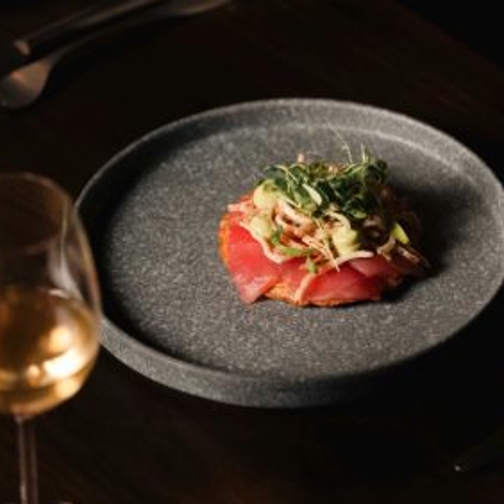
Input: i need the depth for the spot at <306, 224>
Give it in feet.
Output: 3.9 ft.
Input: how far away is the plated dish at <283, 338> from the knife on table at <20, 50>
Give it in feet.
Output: About 0.9 ft, straight-line.
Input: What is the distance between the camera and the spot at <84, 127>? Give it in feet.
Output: About 4.4 ft from the camera.
